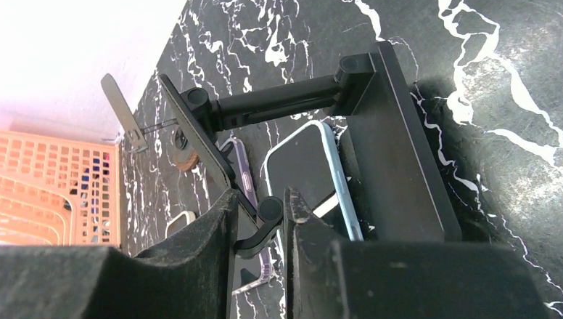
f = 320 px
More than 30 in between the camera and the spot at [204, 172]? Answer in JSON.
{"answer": false}
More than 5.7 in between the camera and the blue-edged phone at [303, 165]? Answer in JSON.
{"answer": true}
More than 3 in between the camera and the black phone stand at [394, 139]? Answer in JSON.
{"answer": true}
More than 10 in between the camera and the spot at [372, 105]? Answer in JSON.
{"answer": false}
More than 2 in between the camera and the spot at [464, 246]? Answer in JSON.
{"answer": false}
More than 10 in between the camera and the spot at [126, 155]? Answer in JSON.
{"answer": true}
